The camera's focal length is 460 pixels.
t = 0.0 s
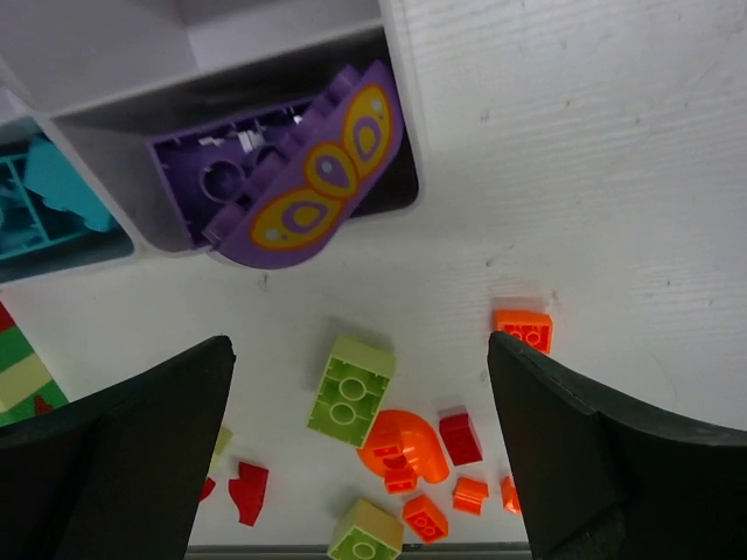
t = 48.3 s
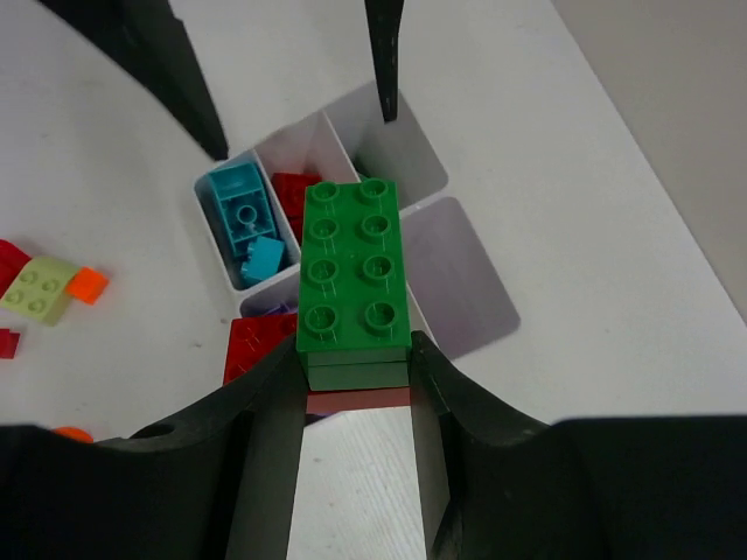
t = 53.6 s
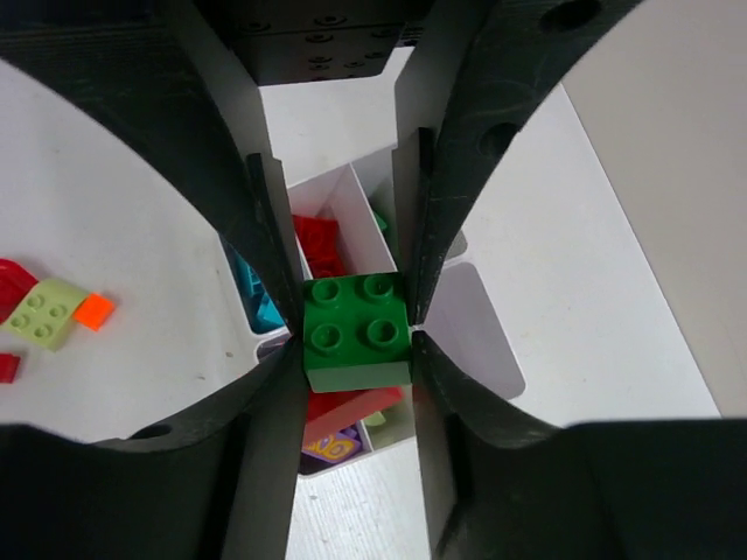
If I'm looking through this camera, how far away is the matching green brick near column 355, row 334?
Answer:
About 5.4in.
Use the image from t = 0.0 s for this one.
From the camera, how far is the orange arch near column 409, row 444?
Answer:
About 9.5in.
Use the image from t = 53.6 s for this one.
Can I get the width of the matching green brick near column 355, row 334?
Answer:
roughly 1.2in
